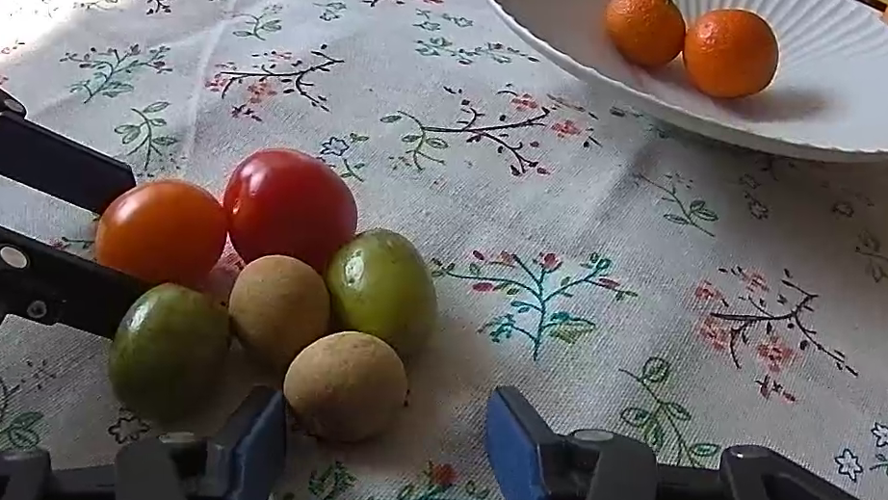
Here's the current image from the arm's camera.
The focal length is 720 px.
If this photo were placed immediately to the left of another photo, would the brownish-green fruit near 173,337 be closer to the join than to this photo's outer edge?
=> No.
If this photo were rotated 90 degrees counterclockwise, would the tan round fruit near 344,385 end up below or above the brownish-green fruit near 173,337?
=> Above.
